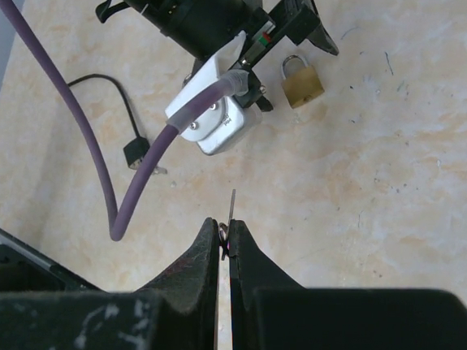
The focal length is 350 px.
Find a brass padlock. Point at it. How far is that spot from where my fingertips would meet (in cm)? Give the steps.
Where the fingertips would meet: at (228, 225), depth ≈ 14.9 cm
Brass padlock: at (301, 84), depth ≈ 35.7 cm
Forward = object depth - fingertip depth = 35.7 - 14.9 = 20.8 cm
Right of the fingertips ≈ 6.9 cm
Down from the fingertips ≈ -11.4 cm
Total distance = √(forward² + right² + down²) = √(20.8² + 6.9² + (-11.4)²) = 24.7 cm
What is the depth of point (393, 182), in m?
0.31
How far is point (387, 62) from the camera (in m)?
0.33
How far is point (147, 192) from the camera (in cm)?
45.8
